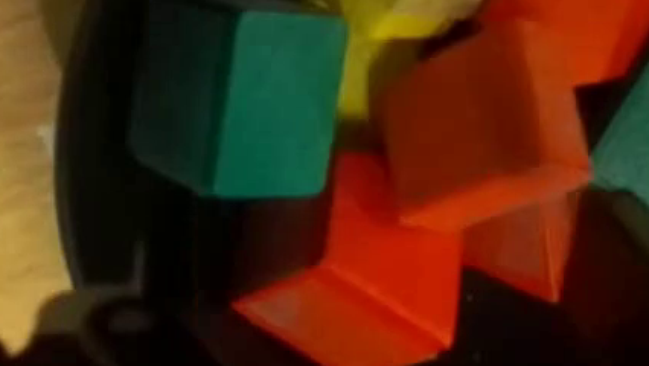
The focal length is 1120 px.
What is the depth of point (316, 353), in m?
0.224
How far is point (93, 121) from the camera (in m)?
0.180
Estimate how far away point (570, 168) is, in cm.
19.0
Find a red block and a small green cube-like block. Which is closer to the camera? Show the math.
Red block: at (357, 310), depth: about 20.9 cm
Small green cube-like block: at (241, 54), depth: about 18.3 cm
Depths: 18.3 < 20.9
Answer: small green cube-like block
